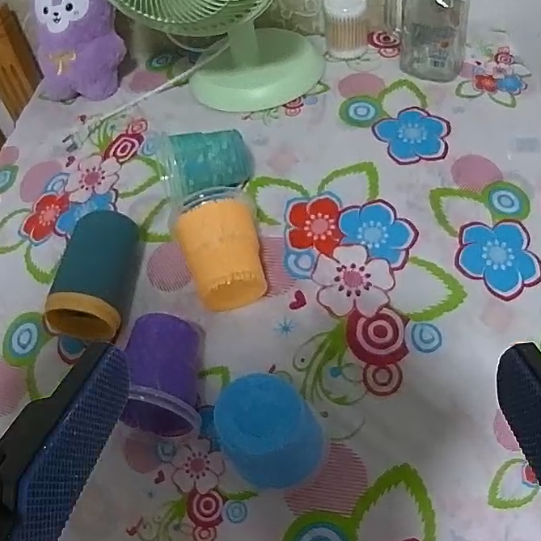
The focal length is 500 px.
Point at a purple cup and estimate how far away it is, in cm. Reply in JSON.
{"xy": [162, 370], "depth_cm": 31.2}
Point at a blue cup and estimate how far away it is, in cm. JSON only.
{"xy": [268, 427], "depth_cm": 26.5}
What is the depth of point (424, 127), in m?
0.538
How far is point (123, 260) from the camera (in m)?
0.407
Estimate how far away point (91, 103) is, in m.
0.631
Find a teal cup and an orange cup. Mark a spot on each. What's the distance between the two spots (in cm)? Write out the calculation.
Teal cup: at (207, 158), depth ≈ 45.7 cm
Orange cup: at (223, 253), depth ≈ 37.9 cm
Difference in the image plane ≈ 8.7 cm
Depth difference = 45.7 - 37.9 = 7.8 cm
Straight-line distance = sqrt(difference in the image plane^2 + depth difference^2) = sqrt(8.7^2 + 7.8^2) = 11.7 cm
